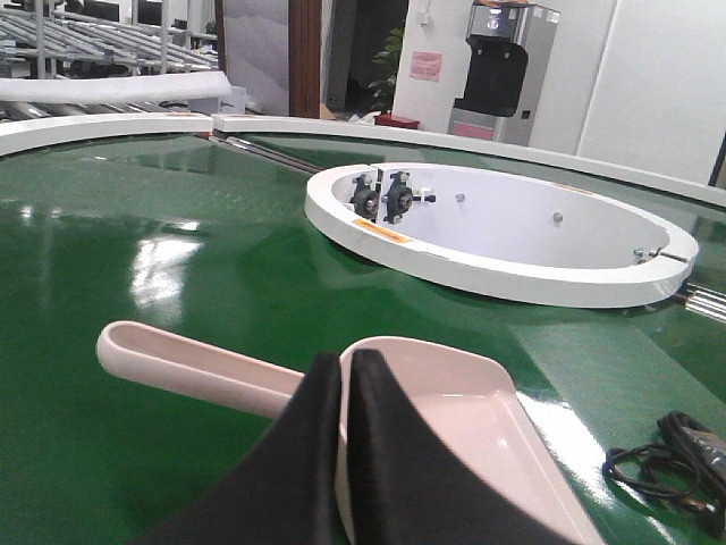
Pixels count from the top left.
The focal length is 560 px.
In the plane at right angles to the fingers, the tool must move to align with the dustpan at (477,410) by 10.2 cm right and 19.6 cm down.
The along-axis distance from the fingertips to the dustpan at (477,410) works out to 24.2 cm.
